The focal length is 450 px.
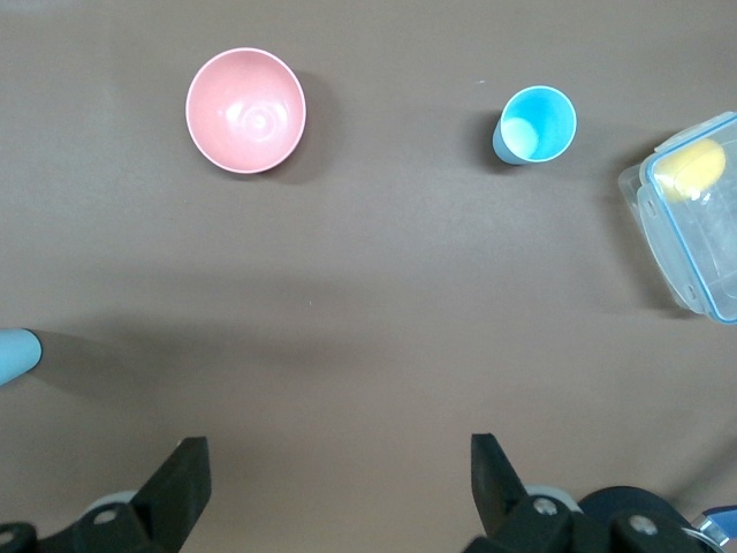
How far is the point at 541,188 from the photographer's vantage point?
534mm

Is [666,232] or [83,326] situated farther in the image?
[83,326]

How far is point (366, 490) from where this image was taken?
22.83 inches

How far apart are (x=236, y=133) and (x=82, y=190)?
21.6cm

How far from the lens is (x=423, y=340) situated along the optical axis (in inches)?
21.94

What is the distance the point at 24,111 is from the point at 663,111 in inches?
30.57

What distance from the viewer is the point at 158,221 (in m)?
0.556

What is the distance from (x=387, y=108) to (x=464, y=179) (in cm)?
12.5

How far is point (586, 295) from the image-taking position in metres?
0.544

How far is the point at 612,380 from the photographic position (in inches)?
21.79

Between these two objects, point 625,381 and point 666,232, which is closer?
point 666,232

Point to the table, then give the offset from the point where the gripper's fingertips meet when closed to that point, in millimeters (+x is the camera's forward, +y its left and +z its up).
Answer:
[336,455], offset (413, 34, -170)

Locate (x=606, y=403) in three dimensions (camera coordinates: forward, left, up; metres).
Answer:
(0.557, -0.296, -0.158)

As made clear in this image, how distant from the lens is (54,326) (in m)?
0.574

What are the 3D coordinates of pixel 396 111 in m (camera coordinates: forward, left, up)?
(0.532, -0.030, 0.200)

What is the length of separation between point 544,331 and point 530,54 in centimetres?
33.1

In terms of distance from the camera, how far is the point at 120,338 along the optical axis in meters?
0.573

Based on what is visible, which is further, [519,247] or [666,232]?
[519,247]
